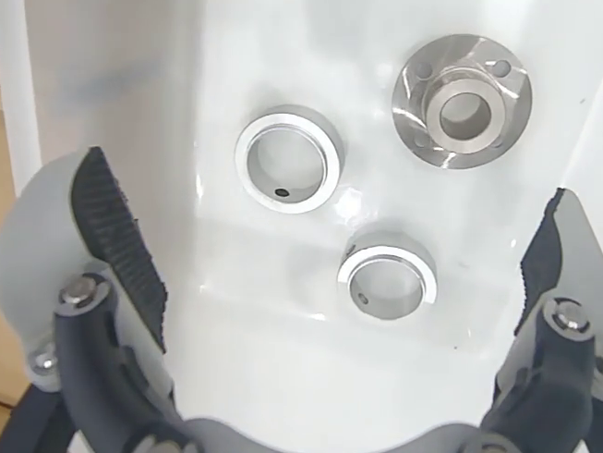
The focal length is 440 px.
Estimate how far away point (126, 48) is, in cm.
15.6
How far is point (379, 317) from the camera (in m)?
0.223
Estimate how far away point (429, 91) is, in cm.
17.0
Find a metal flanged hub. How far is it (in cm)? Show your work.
Pixel: (464, 93)
Endpoints: (392, 102), (531, 102)
Apparent size = 531 - 392 = 139 px
True size ≈ 5.5 cm
Distance = focal length * true size / apparent size = 440 * 5.5 / 139 = 17.4 cm
